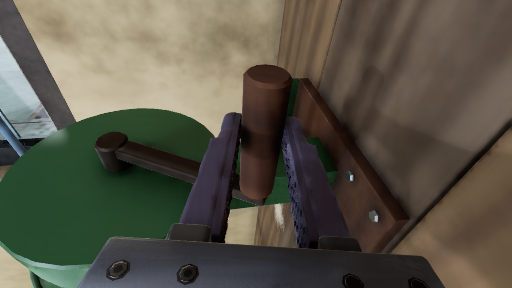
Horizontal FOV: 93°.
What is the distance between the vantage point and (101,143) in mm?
218

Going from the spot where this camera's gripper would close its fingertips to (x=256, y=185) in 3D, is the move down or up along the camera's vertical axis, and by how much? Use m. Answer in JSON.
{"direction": "down", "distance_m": 0.042}

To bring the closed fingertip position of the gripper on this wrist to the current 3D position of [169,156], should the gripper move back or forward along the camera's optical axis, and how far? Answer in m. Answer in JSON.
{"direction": "forward", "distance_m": 0.046}

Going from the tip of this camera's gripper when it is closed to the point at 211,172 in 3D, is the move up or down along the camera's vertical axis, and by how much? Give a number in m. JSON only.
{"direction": "down", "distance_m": 0.024}

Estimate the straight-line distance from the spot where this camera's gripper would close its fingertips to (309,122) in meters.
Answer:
0.19

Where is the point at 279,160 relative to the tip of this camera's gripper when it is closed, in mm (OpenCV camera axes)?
(22, 31, 107)

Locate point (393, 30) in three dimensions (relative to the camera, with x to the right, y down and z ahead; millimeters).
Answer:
(111, -92, 197)

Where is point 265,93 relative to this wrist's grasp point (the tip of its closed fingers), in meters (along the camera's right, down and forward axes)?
(0.001, -0.013, -0.043)

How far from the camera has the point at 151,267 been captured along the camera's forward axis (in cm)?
5.5

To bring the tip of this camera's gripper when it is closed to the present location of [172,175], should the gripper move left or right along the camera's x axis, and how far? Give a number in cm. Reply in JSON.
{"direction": "left", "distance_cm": 7.5}

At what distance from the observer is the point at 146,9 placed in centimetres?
44.2

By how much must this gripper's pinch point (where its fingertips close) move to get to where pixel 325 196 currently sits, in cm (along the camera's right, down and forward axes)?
(2.3, 3.3, -7.3)

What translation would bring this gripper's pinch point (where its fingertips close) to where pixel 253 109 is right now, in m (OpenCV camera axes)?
(-0.005, -0.006, -0.035)

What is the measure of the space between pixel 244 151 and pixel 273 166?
0.02m

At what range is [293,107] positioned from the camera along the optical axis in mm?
395

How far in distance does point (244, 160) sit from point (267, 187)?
30 millimetres

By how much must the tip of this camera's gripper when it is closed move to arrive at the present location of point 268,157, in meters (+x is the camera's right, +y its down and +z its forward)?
(0.004, 0.021, -0.012)

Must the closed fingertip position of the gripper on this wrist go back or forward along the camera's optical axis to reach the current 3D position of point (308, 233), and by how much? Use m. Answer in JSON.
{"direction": "back", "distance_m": 0.088}

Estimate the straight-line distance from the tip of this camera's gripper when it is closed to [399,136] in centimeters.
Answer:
11.8

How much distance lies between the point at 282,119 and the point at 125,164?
16.8 cm
